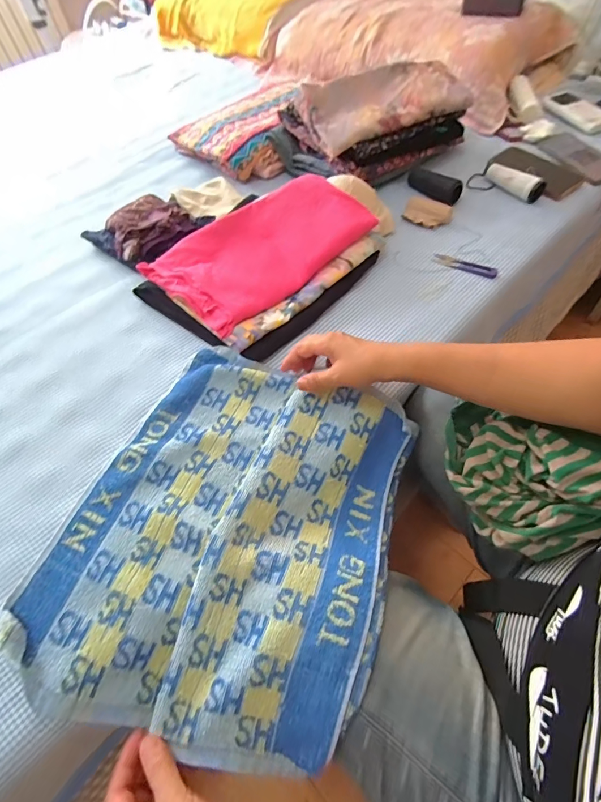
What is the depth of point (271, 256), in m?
0.573
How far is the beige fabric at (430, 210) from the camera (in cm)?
67.6
